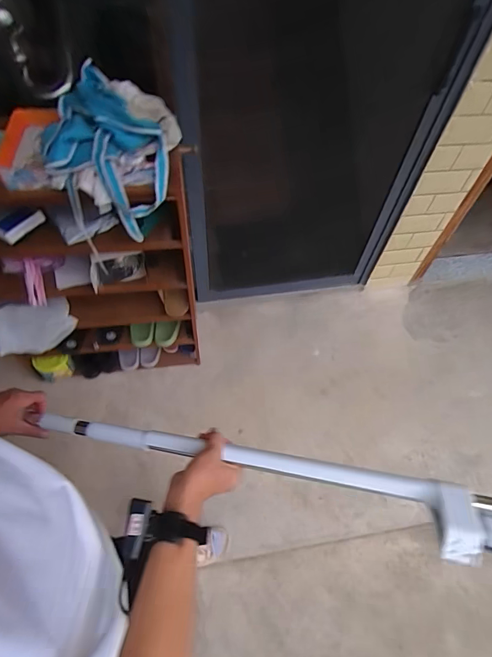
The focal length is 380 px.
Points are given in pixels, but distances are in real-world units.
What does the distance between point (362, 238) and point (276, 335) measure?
24.57 inches

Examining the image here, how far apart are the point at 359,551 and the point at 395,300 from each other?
1.19 meters

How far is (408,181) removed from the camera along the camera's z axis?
1.51m

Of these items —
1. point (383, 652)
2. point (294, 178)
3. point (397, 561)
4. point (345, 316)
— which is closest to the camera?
point (383, 652)

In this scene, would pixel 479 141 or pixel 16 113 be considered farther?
pixel 479 141

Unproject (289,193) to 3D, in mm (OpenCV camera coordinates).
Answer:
(209, -642, 1803)

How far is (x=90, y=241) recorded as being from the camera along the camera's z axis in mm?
970

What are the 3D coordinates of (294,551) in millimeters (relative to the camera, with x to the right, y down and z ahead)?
(182, 831, 1415)

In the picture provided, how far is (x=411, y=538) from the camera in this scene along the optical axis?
57.25 inches

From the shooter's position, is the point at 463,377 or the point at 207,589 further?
the point at 463,377

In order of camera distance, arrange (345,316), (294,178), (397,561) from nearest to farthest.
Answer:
(397,561), (294,178), (345,316)

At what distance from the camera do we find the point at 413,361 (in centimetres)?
183.5

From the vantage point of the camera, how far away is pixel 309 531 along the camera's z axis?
4.721 ft

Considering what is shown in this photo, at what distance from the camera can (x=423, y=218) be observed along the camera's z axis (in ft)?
5.27

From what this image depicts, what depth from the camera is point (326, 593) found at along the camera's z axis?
1.36 m

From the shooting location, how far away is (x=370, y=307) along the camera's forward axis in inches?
77.71

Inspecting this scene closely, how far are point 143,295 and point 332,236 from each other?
1022 mm

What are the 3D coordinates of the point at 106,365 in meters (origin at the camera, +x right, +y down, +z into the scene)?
(-0.594, 0.159, 1.617)

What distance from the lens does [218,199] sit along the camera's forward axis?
190.5 cm

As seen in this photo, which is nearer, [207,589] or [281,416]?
[207,589]

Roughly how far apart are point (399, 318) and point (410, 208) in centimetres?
63.9

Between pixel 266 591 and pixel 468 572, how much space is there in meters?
0.75

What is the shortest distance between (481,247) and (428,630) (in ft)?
6.25
